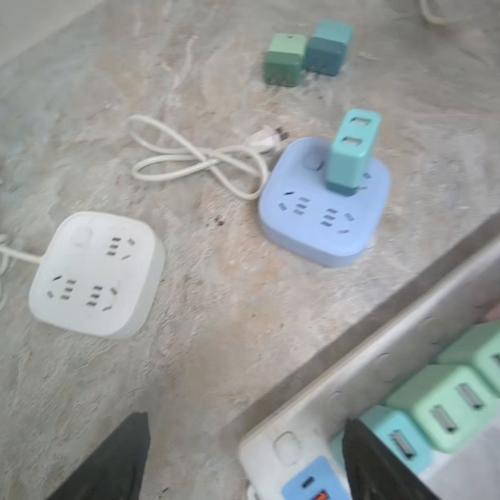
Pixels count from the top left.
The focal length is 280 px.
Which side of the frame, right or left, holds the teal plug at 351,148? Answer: Right
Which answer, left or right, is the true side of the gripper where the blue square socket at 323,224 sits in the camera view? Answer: Right
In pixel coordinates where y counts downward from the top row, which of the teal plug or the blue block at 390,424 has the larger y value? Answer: The blue block
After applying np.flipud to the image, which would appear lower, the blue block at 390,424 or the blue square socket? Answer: The blue square socket
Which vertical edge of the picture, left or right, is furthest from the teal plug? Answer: Left
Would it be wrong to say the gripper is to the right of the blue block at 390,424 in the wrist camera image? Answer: Yes
